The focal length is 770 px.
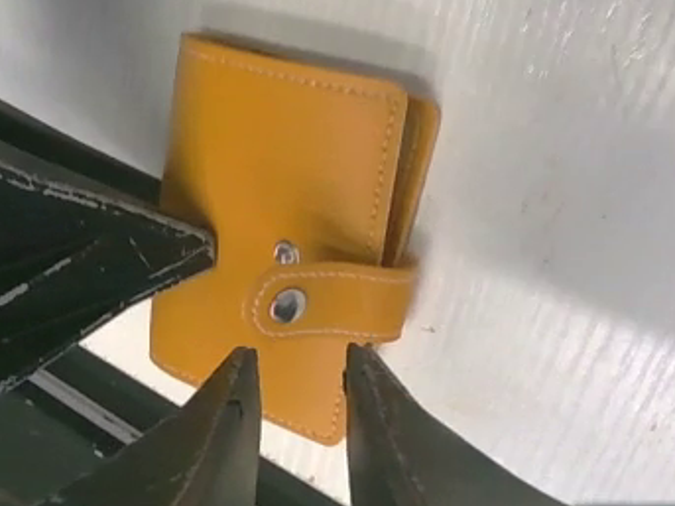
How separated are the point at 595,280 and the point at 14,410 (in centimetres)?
24.0

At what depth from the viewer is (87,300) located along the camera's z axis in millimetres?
209

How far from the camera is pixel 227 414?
108 millimetres

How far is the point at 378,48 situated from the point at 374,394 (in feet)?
0.381

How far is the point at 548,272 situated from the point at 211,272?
0.098 metres

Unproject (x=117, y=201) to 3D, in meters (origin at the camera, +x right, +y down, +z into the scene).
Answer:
(-0.057, -0.013, 0.201)

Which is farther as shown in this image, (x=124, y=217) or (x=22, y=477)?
(x=22, y=477)

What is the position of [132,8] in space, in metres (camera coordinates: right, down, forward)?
(-0.065, -0.077, 0.245)

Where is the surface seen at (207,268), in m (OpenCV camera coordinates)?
(-0.039, 0.005, 0.230)

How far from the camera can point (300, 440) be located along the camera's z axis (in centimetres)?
25.7

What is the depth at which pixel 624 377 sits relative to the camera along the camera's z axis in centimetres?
19.4

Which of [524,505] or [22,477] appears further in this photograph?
[22,477]

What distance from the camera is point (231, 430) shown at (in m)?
0.110

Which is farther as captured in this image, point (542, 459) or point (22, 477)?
point (22, 477)

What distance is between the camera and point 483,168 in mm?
199

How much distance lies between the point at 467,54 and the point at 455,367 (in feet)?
0.274

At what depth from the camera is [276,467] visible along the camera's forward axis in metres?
0.266

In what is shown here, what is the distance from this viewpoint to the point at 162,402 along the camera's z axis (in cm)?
28.5

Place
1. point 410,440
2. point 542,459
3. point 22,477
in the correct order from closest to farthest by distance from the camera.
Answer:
point 410,440 < point 542,459 < point 22,477

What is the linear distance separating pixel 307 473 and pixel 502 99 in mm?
138

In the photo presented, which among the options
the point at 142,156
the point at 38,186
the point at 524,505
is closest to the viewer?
the point at 524,505

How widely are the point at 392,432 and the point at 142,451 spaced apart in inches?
1.24

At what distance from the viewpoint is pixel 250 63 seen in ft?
0.687
